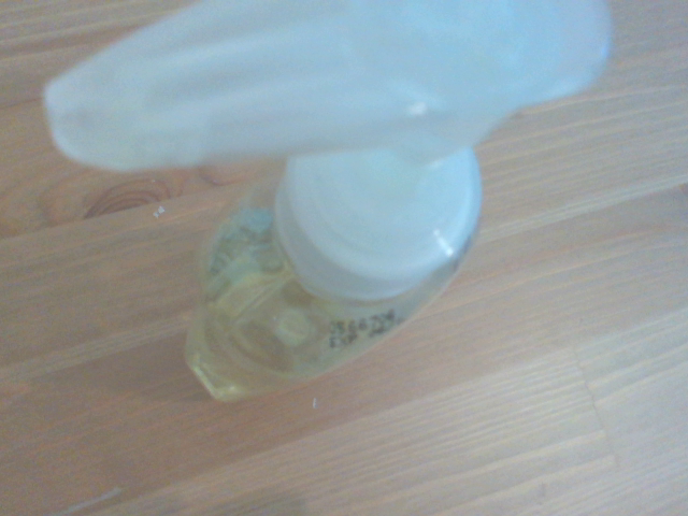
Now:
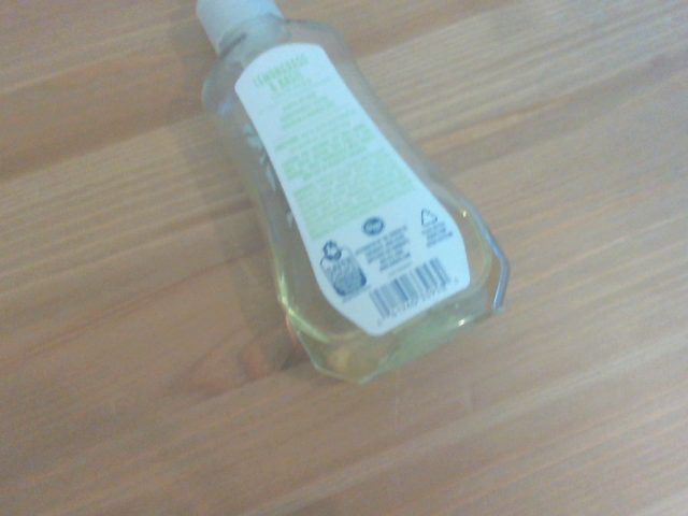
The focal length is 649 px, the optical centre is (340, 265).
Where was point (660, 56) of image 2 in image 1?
out of view
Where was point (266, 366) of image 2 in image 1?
[68, 212]
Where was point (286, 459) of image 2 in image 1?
[78, 307]
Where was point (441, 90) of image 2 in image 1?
out of view
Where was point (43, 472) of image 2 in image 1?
out of view
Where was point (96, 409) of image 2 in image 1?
out of view
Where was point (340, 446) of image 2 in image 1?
[138, 300]
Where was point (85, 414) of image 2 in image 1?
out of view
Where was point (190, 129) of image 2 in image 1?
out of view
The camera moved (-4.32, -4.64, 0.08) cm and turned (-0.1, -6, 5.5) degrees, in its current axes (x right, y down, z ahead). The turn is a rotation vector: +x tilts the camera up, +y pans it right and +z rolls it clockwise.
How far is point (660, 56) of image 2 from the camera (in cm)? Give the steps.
Same point in image 1: out of view, so can't triangulate
Depth by eye ≈ 26.0 cm
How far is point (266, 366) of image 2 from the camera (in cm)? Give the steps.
Same point in image 1: (68, 212)
Lens distortion: small
Corrected for the turn = (68, 212) rotated by (0.1, 6, -5.5) degrees = (141, 235)
Parallax in y = 235 - 366 = -131 px
Pixels from centre = 235 - 265 = -30 px
Depth = (focal length × move down - pixels from centre × move ahead) / parallax = (649 × (-4.64) - (-30) × 0.08) / (-131) = (-3011.36 - (-2.4)) / (-131) = -3008.96 / (-131) = 23.0 cm
